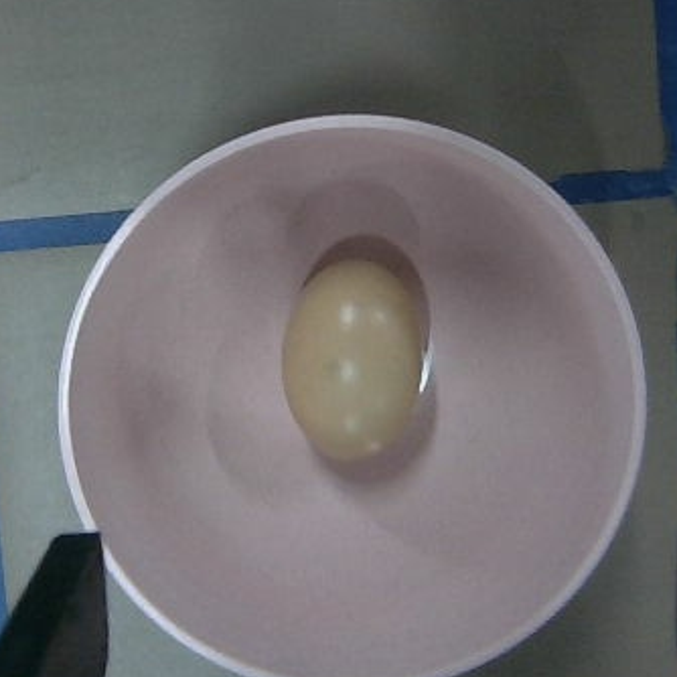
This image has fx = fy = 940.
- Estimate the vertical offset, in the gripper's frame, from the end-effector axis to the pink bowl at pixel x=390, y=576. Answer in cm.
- Down 5.9 centimeters.
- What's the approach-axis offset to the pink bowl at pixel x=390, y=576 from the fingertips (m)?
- 0.107 meters.
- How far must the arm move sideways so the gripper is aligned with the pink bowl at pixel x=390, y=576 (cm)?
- Right 1.0 centimeters.
